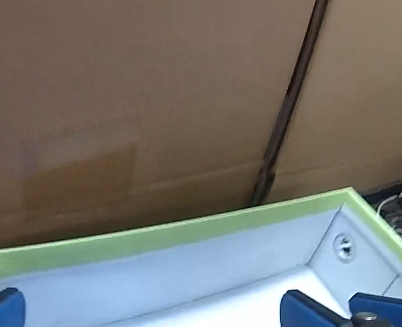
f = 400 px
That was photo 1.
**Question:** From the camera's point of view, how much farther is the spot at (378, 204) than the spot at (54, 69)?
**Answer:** The spot at (378, 204) is farther by 29 cm.

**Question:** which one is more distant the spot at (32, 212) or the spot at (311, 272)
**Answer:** The spot at (311, 272) is the farther one.

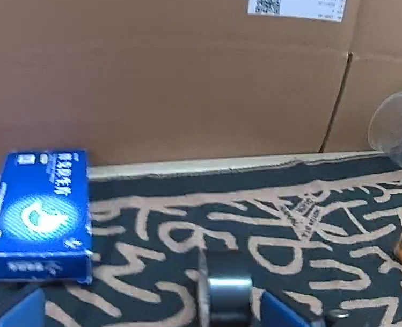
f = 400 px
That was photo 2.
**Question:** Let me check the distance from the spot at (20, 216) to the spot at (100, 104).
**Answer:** The distance is about 10 cm.

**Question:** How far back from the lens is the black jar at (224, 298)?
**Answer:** 16 cm, roughly.

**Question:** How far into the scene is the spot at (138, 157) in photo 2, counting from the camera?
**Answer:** 29 cm, roughly.

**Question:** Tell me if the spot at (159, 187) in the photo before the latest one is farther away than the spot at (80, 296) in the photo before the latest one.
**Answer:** Yes.

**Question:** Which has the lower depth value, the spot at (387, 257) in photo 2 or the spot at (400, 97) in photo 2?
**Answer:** Pretty sure it's the spot at (387, 257) in photo 2.

